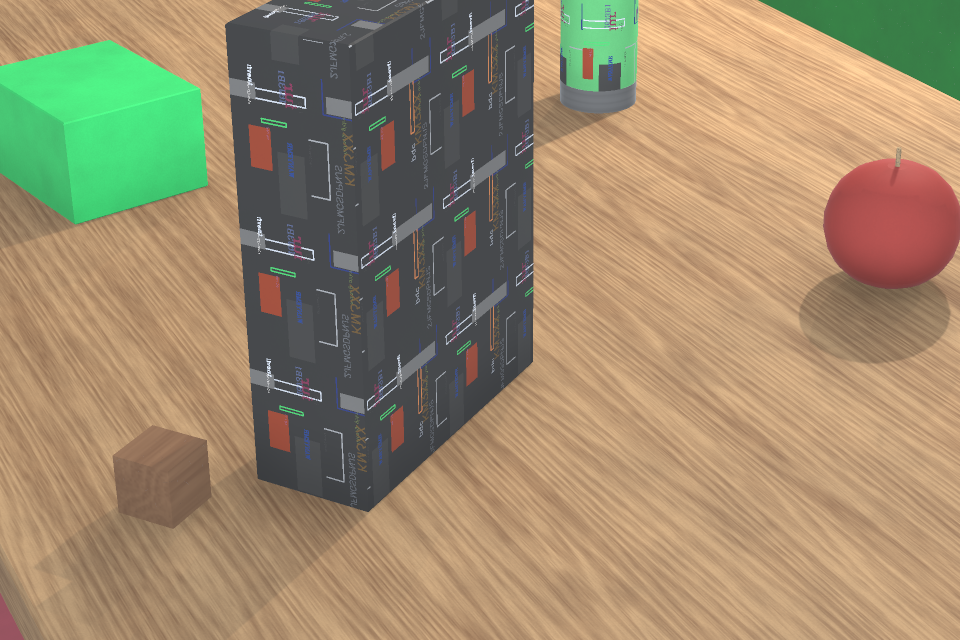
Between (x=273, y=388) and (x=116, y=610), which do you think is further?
(x=273, y=388)

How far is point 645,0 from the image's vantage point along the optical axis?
149.4cm

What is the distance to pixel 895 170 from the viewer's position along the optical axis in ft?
3.41

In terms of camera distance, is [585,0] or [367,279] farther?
[585,0]

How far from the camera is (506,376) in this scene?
97.3 cm

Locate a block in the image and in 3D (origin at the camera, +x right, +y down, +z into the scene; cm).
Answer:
[162,476], at (-13.5, 6.7, 85.8)

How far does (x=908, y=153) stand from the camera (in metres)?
1.23

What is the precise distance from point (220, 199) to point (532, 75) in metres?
0.31

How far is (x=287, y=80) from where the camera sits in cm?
80.1

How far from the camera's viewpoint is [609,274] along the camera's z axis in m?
1.08

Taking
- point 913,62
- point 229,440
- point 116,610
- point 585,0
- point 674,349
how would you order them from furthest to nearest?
point 913,62 → point 585,0 → point 674,349 → point 229,440 → point 116,610

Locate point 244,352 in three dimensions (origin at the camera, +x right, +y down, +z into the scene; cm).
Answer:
(-11.8, 1.6, 101.1)

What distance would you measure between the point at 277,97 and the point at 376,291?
9.2 cm

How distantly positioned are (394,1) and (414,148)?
0.203ft

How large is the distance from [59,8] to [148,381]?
0.59m

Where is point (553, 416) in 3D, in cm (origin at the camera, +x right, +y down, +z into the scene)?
(3.5, 4.6, 95.1)

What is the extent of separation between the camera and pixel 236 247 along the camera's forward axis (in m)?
1.12

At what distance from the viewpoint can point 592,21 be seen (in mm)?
1266
